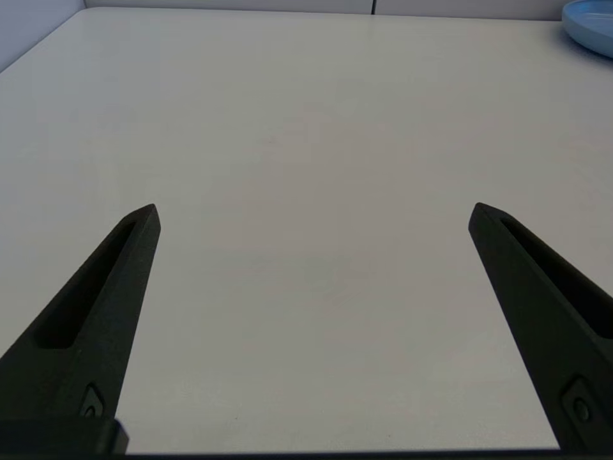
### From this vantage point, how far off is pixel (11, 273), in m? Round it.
Approx. 0.22 meters

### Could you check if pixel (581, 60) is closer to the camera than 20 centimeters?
No

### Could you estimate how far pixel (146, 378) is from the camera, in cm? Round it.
Approx. 18 centimeters

